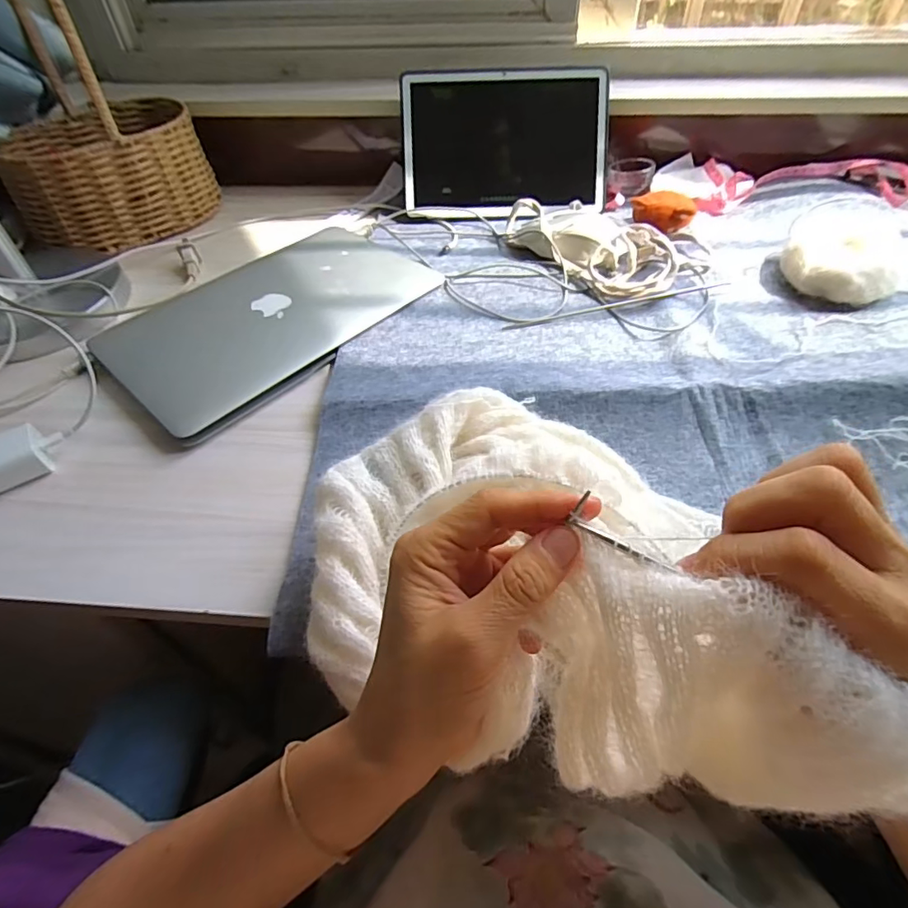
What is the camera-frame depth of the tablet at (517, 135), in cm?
62.1
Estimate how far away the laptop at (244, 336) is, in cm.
51.4
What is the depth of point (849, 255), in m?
0.493
